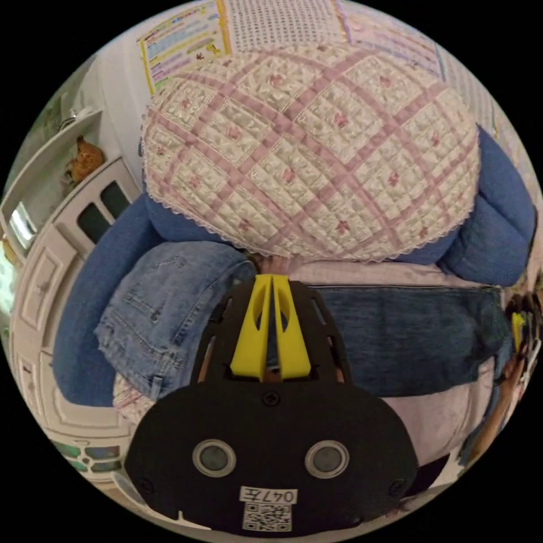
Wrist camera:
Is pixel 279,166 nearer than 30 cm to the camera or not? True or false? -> False.
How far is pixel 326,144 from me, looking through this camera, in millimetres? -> 353 mm.
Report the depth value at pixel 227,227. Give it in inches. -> 23.0 in.
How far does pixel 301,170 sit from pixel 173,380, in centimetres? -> 75.3 cm.
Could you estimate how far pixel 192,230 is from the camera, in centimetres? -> 61.7 cm.
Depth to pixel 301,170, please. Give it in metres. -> 0.422 m.
